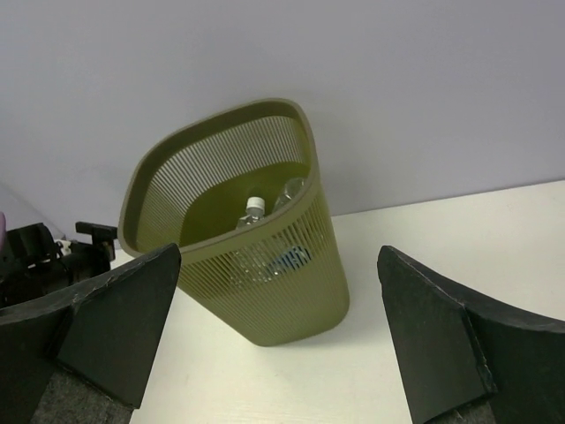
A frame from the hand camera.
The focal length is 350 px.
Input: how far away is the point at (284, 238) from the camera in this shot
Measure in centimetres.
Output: The point at (284, 238) sits about 36.6 centimetres away.
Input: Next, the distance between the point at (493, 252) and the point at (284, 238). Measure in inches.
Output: 15.2 inches or so.
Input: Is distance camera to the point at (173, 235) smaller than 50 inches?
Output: yes
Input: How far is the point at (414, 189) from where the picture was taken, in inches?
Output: Somewhere near 25.6 inches.
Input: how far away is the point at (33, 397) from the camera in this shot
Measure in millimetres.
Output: The camera is 69 millimetres from the point at (33, 397).
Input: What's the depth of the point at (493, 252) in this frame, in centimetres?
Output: 55.4 centimetres.
